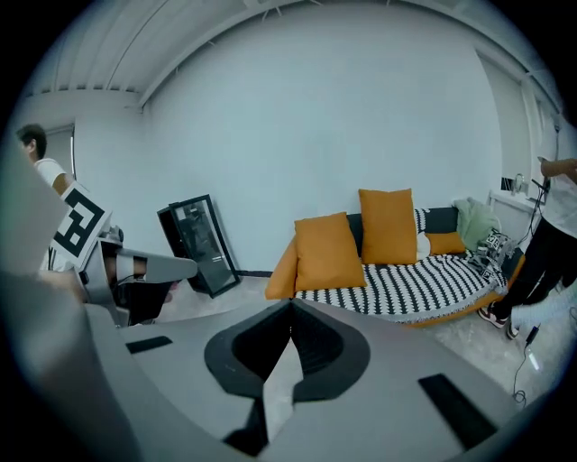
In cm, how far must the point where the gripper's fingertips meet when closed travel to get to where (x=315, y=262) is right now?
68.3

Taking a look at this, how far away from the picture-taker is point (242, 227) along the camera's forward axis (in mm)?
1319

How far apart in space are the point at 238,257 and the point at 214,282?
0.39 m

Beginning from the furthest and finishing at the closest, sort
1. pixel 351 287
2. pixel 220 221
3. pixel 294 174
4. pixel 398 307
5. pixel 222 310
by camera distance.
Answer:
pixel 220 221
pixel 222 310
pixel 294 174
pixel 351 287
pixel 398 307

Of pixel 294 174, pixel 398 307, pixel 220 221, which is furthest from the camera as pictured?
pixel 220 221

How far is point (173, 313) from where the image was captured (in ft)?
3.66

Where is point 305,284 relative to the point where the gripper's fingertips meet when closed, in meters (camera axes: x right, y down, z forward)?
(0.089, 0.243, 0.624)

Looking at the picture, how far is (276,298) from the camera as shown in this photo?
59.9 centimetres

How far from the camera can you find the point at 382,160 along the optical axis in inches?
31.18

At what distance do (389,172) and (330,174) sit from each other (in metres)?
0.44

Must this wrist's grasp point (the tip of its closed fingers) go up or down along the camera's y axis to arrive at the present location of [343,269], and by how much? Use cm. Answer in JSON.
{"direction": "down", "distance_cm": 15.3}

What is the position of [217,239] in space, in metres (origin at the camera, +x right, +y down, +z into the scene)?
(-0.745, 0.081, 1.302)

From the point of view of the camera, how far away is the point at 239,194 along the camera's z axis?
46.61 inches

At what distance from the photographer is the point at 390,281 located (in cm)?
64.3

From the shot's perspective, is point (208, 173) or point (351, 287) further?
point (208, 173)

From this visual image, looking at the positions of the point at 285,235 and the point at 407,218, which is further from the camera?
the point at 285,235

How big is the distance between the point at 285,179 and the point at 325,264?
0.71m

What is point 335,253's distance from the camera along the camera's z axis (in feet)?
2.52

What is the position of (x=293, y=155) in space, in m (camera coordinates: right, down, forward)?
(0.023, -0.570, 0.945)

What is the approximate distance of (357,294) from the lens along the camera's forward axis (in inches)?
25.32

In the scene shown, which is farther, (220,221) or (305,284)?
(220,221)

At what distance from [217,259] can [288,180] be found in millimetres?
1064

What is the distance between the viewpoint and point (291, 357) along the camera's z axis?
616 millimetres

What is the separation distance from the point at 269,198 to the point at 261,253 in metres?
0.57

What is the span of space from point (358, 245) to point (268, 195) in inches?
32.07

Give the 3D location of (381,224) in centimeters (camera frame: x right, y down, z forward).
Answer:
(58.6, -4.8, 77.9)

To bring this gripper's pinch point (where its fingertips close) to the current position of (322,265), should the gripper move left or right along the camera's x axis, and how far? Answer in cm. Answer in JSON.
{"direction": "right", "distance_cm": 18.5}
